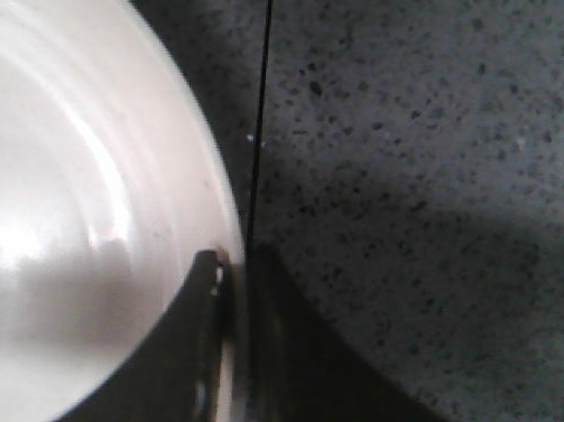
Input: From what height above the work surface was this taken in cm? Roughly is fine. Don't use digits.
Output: Fourteen centimetres
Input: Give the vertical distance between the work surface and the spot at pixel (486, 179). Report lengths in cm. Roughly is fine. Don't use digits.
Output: Zero centimetres
